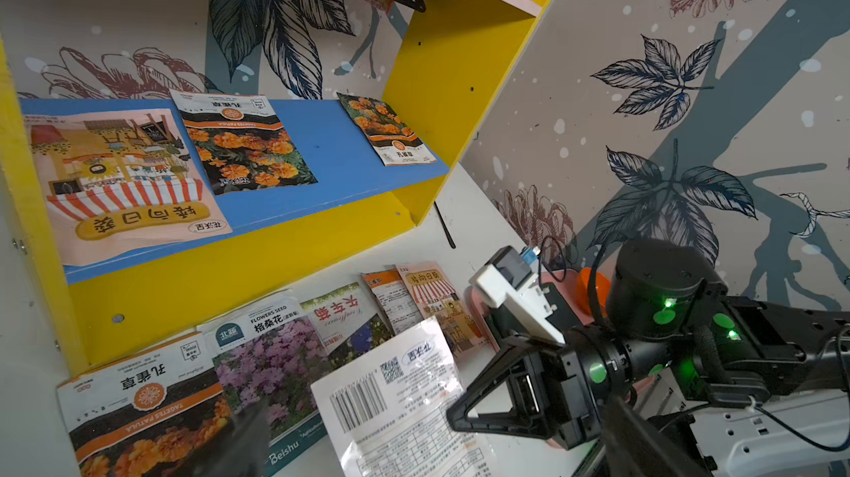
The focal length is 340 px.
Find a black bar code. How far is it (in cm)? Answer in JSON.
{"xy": [359, 403], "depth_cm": 26.8}
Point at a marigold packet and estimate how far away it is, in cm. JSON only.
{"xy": [248, 153], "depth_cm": 39.8}
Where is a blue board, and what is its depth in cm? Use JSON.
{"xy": [353, 175], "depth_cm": 46.5}
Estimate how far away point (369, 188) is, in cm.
46.7
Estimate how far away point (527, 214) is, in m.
0.931
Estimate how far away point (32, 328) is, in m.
0.323
